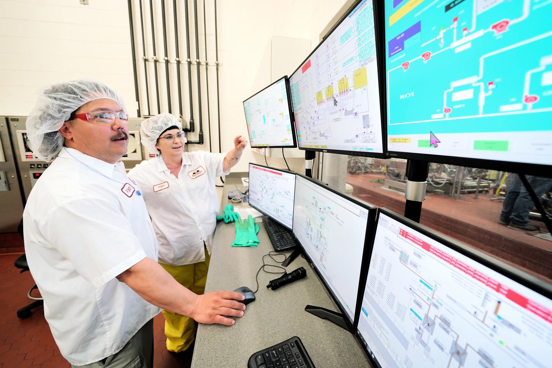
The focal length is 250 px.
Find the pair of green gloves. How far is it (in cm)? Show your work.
Location: (241, 228)
Edges: (224, 207), (256, 245)
Apparent size = √((256 − 224)² + (245 − 207)²) = 50 px
Real size ≈ 23.3 cm
Depth = focal length × real size ÷ apparent size = 250 × 23.3 ÷ 50 = 116.5 cm
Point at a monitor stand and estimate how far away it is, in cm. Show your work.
Location: (328, 315)
Edges: (306, 306), (350, 330)
Apparent size = √((350 − 306)² + (330 − 306)²) = 50 px
Real size ≈ 13.3 cm
Depth = focal length × real size ÷ apparent size = 250 × 13.3 ÷ 50 = 66.5 cm
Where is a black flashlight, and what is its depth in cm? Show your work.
Location: (287, 278)
Edges: (266, 287), (305, 271)
Apparent size = √((305 − 266)² + (287 − 271)²) = 42 px
Real size ≈ 13.5 cm
Depth = focal length × real size ÷ apparent size = 250 × 13.5 ÷ 42 = 80.4 cm
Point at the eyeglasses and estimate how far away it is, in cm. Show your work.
Location: (102, 116)
Edges: (70, 116), (128, 117)
Apparent size = √((128 − 70)² + (117 − 116)²) = 58 px
Real size ≈ 17.5 cm
Depth = focal length × real size ÷ apparent size = 250 × 17.5 ÷ 58 = 75.4 cm
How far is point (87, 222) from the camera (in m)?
0.62
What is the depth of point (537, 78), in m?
0.35
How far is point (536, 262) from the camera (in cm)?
56.7
